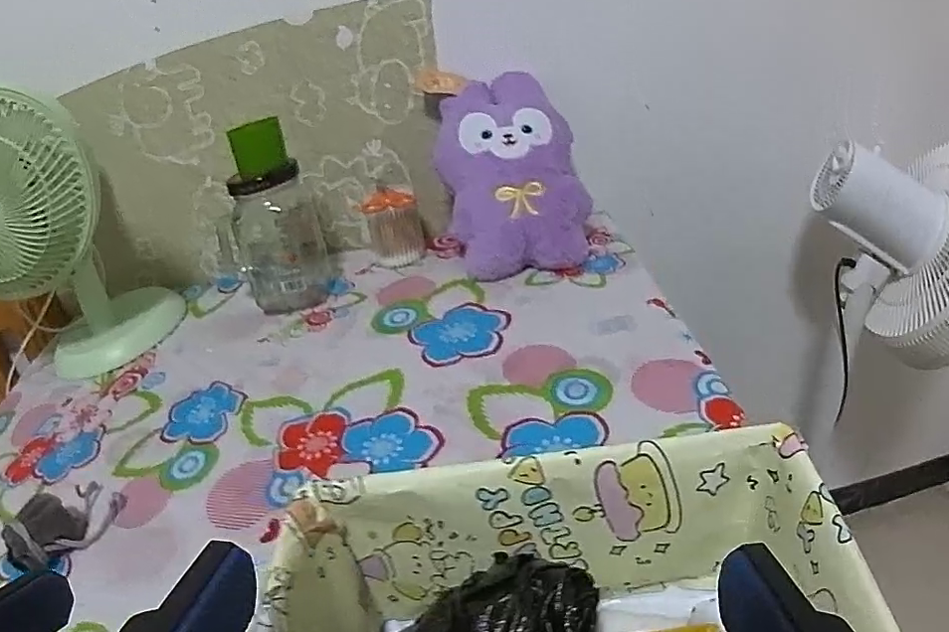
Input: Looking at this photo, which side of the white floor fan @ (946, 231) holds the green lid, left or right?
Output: Left.
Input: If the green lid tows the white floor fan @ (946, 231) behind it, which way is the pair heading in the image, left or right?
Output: Left.
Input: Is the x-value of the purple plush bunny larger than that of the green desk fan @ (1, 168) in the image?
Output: Yes.
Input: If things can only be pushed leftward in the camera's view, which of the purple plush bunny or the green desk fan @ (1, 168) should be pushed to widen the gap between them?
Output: The green desk fan.
